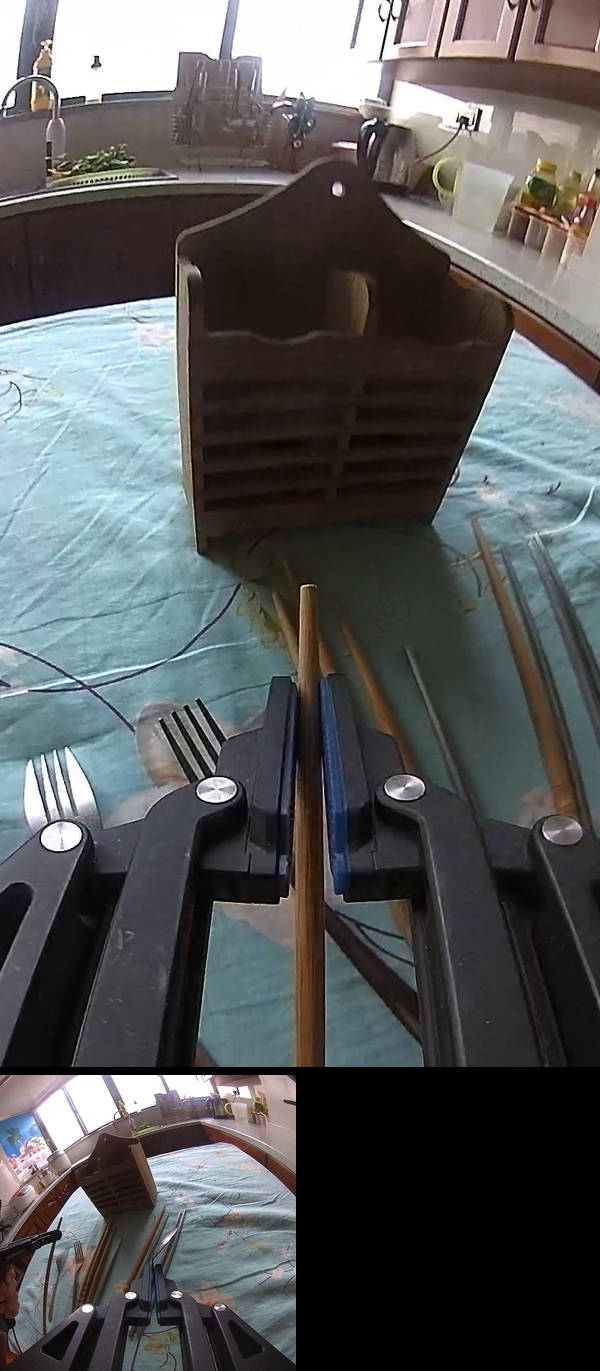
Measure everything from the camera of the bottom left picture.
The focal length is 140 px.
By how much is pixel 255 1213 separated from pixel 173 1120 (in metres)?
1.434

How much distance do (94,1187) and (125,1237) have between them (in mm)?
121

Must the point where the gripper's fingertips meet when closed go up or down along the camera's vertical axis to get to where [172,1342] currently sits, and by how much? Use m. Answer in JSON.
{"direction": "down", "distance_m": 0.079}

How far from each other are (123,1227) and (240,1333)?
24.9 cm

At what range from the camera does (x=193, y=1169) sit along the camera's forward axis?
13.22 inches

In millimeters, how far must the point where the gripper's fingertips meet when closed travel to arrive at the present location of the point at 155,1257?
62

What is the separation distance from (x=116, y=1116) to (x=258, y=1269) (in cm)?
180.1

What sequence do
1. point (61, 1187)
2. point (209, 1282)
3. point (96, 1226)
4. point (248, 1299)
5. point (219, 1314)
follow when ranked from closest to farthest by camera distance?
point (219, 1314) < point (248, 1299) < point (209, 1282) < point (96, 1226) < point (61, 1187)

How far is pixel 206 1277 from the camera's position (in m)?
0.145

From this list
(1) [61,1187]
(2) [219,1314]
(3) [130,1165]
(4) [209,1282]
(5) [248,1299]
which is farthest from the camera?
(1) [61,1187]

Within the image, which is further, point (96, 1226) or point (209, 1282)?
point (96, 1226)

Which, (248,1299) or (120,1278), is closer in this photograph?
(248,1299)

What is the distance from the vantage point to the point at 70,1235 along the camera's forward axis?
0.322 m

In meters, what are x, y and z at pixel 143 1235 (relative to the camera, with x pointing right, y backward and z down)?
(-0.008, -0.232, 0.022)

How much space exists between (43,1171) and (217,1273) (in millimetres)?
1608

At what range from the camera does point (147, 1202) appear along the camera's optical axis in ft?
0.894

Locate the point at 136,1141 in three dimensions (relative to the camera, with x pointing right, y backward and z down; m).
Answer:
(-0.022, -0.239, -0.158)

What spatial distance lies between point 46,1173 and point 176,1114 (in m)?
1.443

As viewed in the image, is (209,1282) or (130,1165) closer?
(209,1282)

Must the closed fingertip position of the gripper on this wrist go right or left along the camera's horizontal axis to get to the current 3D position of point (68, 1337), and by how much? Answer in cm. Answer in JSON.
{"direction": "left", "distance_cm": 4.4}

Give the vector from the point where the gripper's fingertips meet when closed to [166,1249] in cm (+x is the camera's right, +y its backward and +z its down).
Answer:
(2.3, -6.8, -0.6)

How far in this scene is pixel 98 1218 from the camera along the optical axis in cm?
32.6

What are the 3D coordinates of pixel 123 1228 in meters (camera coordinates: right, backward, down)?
(-0.046, -0.263, 0.011)

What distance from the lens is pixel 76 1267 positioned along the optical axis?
0.765 feet

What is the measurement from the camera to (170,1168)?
1.255ft

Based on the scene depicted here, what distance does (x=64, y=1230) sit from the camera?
1.181ft

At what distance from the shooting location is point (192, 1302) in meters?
0.068
